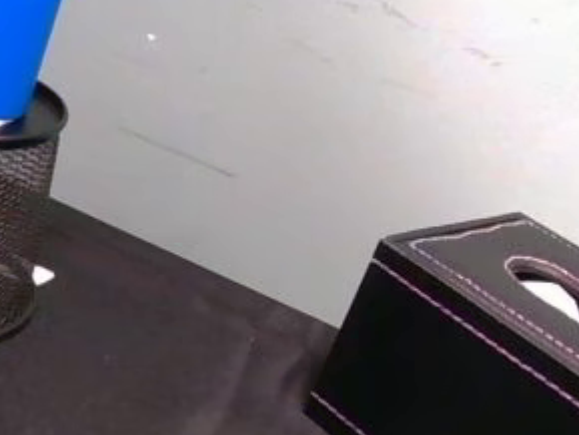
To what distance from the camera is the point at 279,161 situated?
0.709 m

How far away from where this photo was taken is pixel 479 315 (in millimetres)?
295

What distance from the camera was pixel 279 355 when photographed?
395 mm

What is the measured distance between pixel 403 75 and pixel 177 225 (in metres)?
0.259

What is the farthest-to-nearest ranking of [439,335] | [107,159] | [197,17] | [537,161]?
[107,159] → [197,17] → [537,161] → [439,335]

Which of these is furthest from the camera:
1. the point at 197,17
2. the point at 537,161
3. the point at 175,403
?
the point at 197,17

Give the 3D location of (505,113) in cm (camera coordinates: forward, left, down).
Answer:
(63.9, -17.0, -8.1)

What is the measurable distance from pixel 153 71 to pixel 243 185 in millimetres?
131

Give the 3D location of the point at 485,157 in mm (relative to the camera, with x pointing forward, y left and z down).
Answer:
(654, -158, -48)

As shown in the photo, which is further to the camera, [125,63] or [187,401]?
[125,63]

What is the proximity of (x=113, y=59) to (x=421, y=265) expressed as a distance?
1.623ft

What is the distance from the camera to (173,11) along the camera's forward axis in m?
0.694

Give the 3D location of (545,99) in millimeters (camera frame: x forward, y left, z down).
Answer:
(627, -197, -90)

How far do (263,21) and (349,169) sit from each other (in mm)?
144

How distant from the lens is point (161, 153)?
74.2cm

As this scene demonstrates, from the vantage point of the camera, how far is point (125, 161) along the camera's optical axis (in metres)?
0.756

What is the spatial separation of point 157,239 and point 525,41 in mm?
378

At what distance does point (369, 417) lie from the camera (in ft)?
1.105

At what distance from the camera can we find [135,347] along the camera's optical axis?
361mm

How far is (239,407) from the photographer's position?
1.139 feet

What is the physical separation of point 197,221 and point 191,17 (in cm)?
18.7

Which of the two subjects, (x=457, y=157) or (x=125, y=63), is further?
(x=125, y=63)

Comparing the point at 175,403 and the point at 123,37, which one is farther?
the point at 123,37
